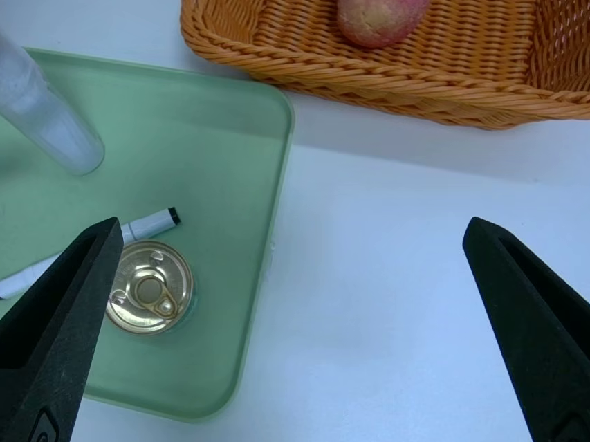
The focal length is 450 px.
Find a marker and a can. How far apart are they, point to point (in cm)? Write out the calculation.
Marker: at (155, 223), depth ≈ 34.1 cm
Can: at (152, 289), depth ≈ 31.0 cm
Offset across the image ≈ 4.8 cm
Depth offset = 34.1 − 31.0 = 3.1 cm
Distance = √(offset across the image² + depth offset²) = √(4.8² + 3.1²) = 5.7 cm
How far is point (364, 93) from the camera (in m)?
0.346
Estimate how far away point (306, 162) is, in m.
0.364
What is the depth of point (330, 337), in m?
0.330
